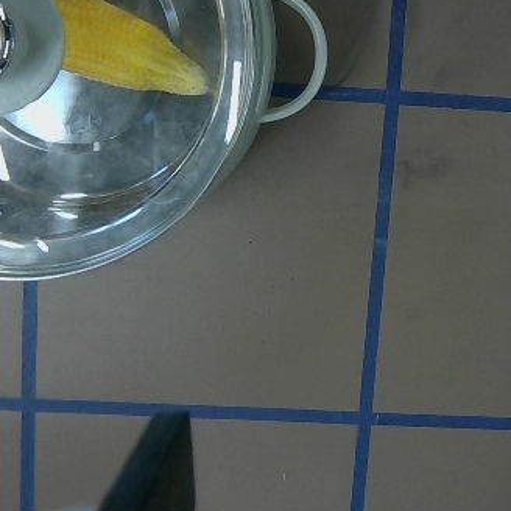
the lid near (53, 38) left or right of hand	Left
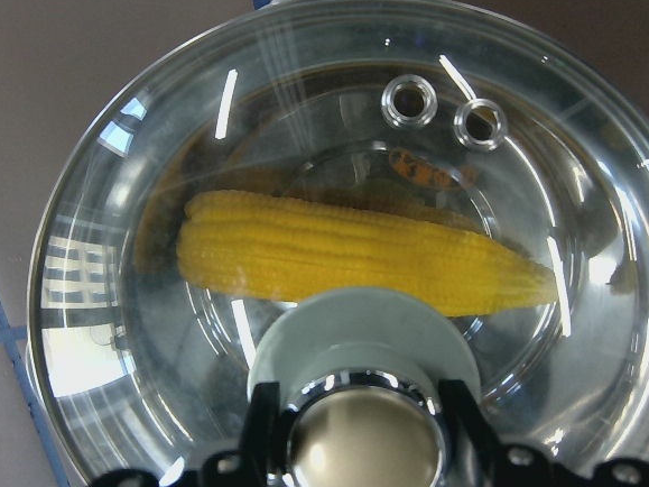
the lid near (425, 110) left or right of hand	Right
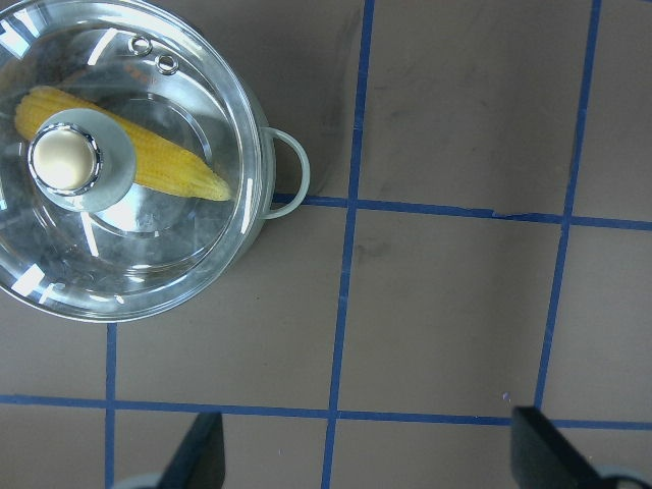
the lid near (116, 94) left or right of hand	Left
